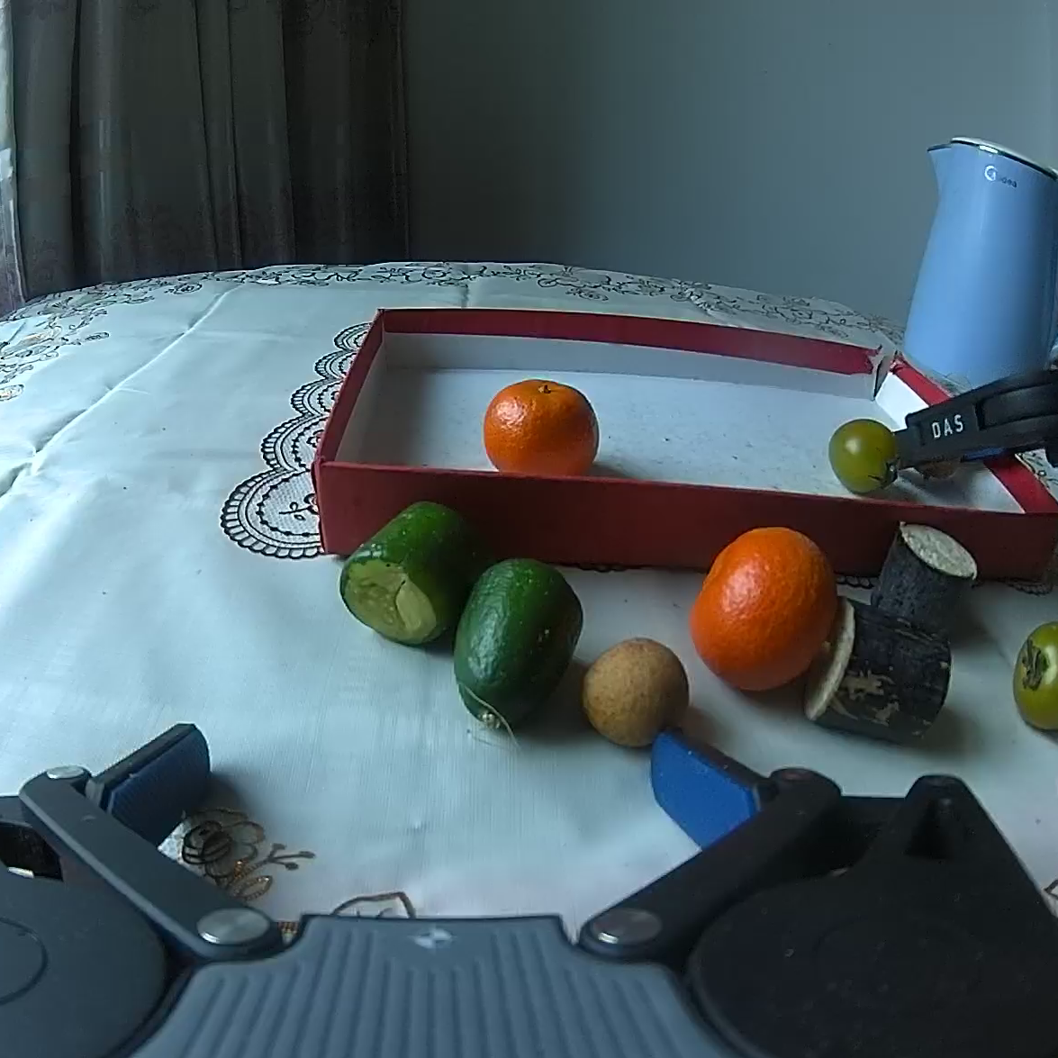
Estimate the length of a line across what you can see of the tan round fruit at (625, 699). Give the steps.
Actual span: about 2.6 cm
Opposite edges: (592, 726), (677, 657)
Span in pixels = sqrt((677 - 592)^2 + (726 - 657)^2) = 109 px
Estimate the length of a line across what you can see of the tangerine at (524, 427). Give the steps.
Actual span: about 4.2 cm
Opposite edges: (482, 426), (598, 430)
Span in pixels = sqrt((598 - 482)^2 + (430 - 426)^2) = 116 px
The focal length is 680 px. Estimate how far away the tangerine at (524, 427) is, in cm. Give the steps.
Distance from the camera = focal length * actual span / span in pixels = 680 * 4.2 / 116 = 24.6 cm
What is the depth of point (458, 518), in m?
0.184
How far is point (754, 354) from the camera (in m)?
0.343
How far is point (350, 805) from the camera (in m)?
0.141
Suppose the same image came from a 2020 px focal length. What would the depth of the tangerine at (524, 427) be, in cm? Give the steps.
Distance from the camera = focal length * actual span / span in pixels = 2020 * 4.2 / 116 = 73.1 cm
